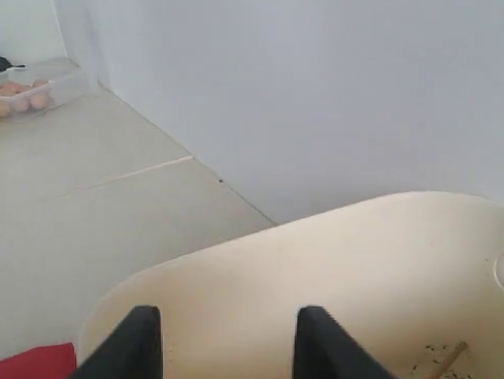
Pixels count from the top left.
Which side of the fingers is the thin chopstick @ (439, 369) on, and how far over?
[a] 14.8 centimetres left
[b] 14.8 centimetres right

b

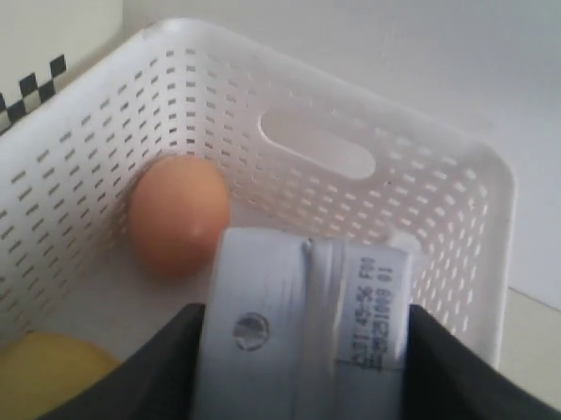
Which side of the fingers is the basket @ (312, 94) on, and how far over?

0.4 centimetres right.

